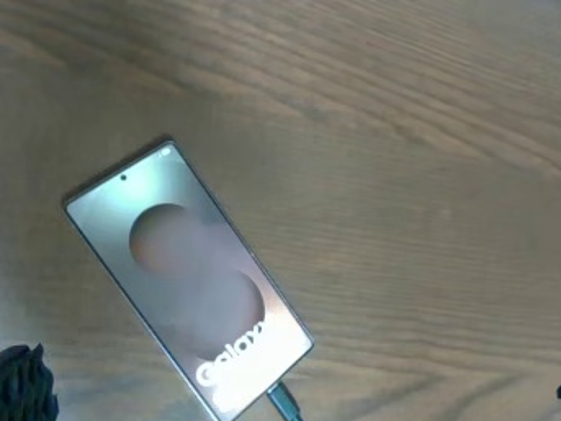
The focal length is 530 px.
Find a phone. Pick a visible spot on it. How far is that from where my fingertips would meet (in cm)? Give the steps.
Where the fingertips would meet: pixel (313, 379), depth ≈ 9.5 cm
Phone: pixel (148, 217), depth ≈ 32.3 cm
Forward = object depth − fingertip depth = 32.3 − 9.5 = 22.8 cm
Right of the fingertips ≈ -10.3 cm
Down from the fingertips ≈ -1.8 cm
Distance = √(forward² + right² + down²) = √(22.8² + (-10.3)² + (-1.8)²) = 25.1 cm
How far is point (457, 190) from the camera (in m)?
0.444
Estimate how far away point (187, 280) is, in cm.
32.9
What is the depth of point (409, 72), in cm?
44.7
